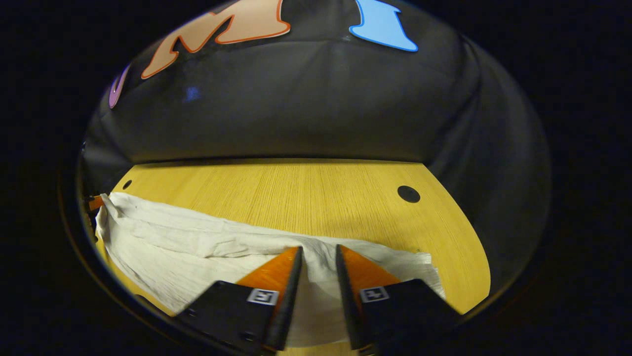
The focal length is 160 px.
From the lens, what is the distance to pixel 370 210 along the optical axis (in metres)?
0.251

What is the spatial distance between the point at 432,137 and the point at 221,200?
0.517m

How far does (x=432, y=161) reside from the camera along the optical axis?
0.390 m

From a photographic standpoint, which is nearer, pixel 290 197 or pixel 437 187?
pixel 290 197

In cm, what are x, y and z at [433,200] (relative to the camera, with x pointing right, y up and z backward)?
(25.5, -4.4, -27.5)

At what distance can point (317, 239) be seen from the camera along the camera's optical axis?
194 mm

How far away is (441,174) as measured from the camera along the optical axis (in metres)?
0.414

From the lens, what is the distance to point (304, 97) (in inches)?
9.78

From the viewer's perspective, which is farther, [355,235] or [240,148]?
[240,148]

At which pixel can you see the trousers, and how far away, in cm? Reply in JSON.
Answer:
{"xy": [197, 242], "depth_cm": 16.0}

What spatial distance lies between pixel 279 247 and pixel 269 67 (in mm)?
314

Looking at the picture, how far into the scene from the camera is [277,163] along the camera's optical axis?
1.181ft

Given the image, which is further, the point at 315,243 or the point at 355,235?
the point at 355,235

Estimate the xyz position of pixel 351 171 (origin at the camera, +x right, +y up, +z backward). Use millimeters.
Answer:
(76, 27, -344)

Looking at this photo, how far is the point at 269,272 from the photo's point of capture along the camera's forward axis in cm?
9.2

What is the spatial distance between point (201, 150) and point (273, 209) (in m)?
0.259

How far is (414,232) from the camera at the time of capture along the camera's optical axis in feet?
0.696

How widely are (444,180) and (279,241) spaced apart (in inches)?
22.16
